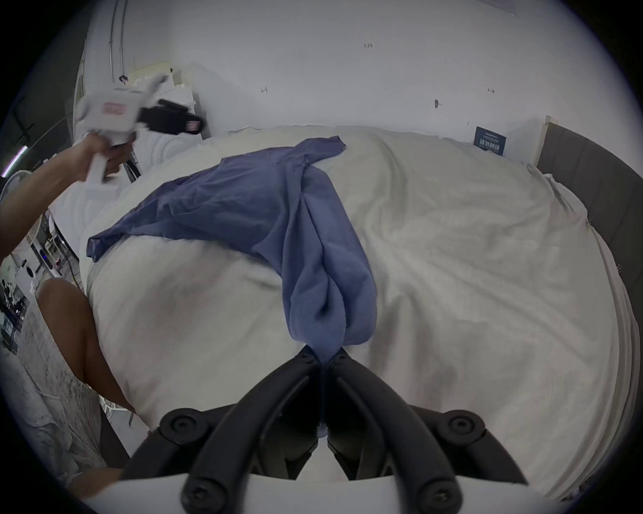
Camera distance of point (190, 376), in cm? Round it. 13 cm
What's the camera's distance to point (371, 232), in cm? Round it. 23 cm
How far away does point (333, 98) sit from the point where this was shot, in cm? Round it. 83 cm
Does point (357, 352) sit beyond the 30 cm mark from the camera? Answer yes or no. no
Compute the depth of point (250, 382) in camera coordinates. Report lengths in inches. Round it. 5 in
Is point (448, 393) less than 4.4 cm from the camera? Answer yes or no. no
